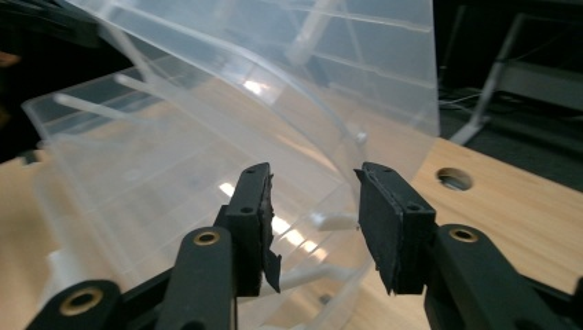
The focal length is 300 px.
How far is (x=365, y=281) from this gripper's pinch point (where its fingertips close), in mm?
242

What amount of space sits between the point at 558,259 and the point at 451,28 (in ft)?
6.116

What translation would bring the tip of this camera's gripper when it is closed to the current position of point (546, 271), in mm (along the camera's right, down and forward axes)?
(263, 107, 204)

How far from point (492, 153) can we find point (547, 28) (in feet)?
2.077

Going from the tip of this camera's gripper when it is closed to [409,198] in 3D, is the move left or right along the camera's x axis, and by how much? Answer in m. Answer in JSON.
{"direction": "right", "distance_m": 0.021}

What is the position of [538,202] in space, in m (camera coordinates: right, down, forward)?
(0.325, 0.050, 0.389)

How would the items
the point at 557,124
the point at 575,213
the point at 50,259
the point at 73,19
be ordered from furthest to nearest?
the point at 557,124 > the point at 575,213 > the point at 73,19 > the point at 50,259

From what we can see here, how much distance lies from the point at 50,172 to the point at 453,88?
2180 mm

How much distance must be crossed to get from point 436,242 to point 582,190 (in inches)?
67.28

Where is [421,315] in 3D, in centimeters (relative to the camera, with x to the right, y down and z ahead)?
(12.5, 14.4, 28.4)

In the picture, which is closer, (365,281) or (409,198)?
(409,198)

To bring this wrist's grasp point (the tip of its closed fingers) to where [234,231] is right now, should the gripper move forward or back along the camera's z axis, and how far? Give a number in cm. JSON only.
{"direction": "back", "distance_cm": 3.8}

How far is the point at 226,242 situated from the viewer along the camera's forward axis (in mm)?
67

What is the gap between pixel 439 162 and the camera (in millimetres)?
455

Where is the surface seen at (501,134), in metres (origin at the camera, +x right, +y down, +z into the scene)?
(1.128, -0.165, 1.593)

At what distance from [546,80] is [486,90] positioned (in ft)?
0.748

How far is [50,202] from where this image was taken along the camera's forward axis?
29.5 centimetres

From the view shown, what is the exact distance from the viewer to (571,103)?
4.313 feet

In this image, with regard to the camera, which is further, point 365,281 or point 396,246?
point 365,281

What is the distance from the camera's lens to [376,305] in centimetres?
29.4

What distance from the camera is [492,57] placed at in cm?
172.9

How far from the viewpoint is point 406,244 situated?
0.071 metres

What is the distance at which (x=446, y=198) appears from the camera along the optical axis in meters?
0.399

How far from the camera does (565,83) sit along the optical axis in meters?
1.288

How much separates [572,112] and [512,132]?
1.249 ft

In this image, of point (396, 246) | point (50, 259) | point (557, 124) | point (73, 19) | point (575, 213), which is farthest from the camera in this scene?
point (557, 124)

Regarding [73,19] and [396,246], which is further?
[73,19]
